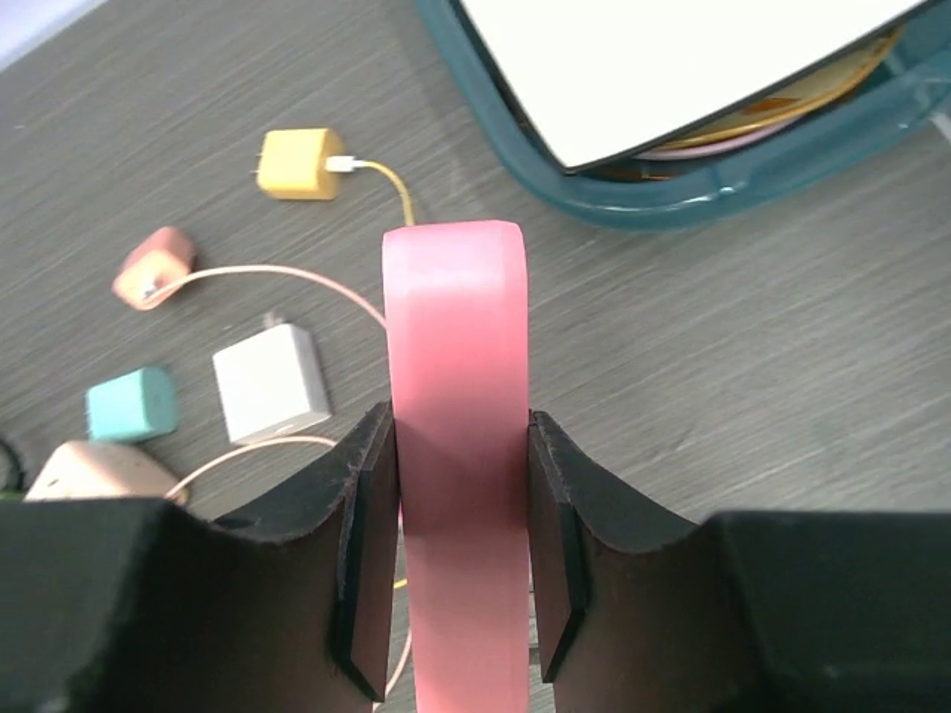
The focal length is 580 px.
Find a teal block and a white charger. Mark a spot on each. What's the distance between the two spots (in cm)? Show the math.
Teal block: at (134, 407), depth ≈ 35.4 cm
White charger: at (272, 392), depth ≈ 32.9 cm
Gap across the image ≈ 9.5 cm
Depth gap = 35.4 - 32.9 = 2.5 cm
Straight-line distance = √(gap across the image² + depth gap²) = √(9.5² + 2.5²) = 9.8 cm
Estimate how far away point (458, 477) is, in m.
0.129
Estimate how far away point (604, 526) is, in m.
0.075
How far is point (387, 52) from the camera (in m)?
0.397
